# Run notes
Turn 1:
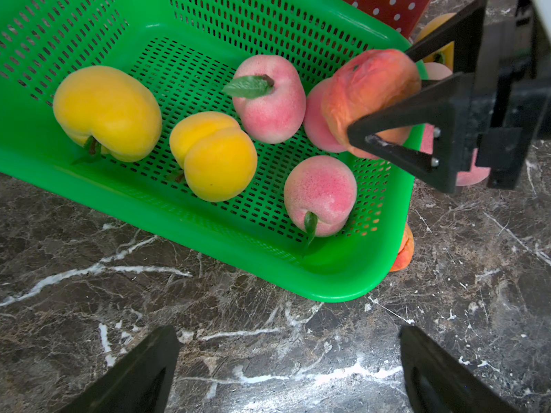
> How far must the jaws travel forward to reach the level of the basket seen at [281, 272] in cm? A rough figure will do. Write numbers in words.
Seven centimetres.
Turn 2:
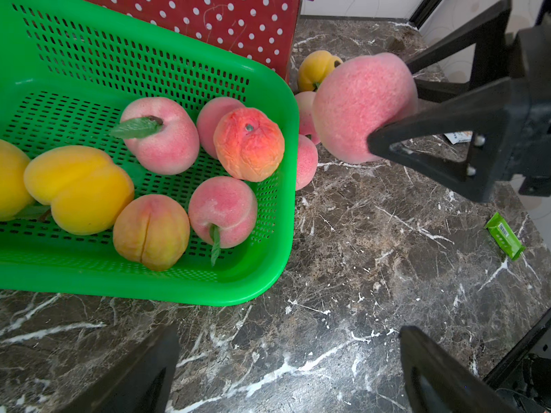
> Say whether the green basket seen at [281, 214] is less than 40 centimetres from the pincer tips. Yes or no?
Yes.
